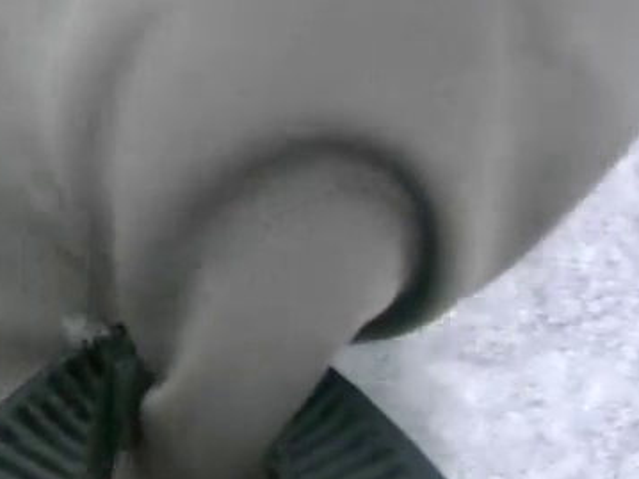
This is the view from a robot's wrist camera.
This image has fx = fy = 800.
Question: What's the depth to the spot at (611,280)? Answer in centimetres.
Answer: 20.0

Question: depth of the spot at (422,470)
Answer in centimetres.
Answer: 9.9

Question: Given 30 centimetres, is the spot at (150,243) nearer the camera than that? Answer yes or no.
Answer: Yes.

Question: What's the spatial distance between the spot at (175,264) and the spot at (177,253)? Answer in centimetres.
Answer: 0.2

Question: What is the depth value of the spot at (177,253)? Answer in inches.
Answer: 5.3

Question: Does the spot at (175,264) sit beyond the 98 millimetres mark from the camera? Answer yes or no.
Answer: Yes.

